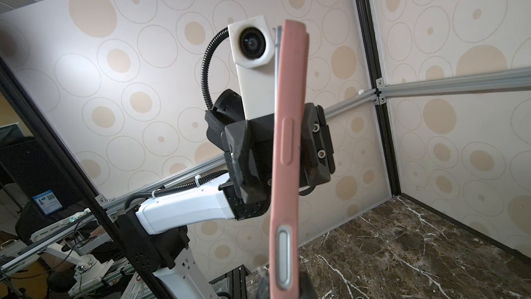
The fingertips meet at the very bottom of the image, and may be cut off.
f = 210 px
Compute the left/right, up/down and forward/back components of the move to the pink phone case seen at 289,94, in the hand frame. 0.001 m right; 0.075 m up; 0.024 m forward
